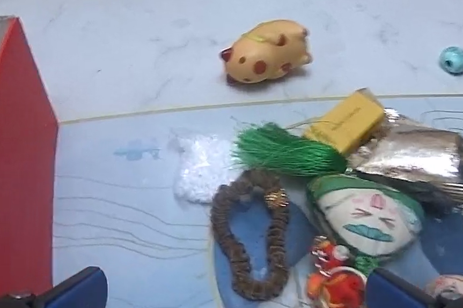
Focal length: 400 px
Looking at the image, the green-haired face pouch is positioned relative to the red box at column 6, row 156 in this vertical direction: down.
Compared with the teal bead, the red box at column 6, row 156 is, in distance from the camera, closer.
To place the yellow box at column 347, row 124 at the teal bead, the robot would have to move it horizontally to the right in the image.
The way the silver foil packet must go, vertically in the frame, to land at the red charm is down.
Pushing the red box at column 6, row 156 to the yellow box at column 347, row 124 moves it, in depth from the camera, farther
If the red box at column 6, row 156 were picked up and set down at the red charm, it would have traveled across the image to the right.
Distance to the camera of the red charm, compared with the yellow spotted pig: closer.
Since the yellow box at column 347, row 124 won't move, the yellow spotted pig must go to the right in the image to meet it.
